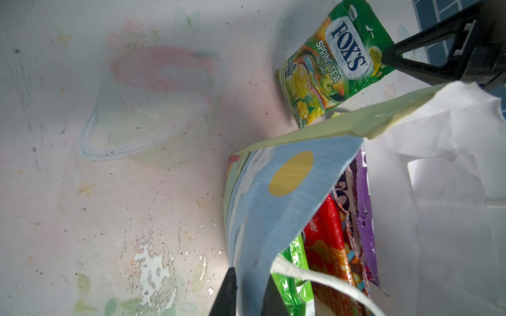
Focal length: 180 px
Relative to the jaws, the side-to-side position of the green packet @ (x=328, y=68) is 4.7 inches right.
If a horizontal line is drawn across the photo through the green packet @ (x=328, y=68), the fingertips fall below it.
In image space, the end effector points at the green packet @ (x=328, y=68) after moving up.
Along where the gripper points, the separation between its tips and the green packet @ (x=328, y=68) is 9.0 inches.
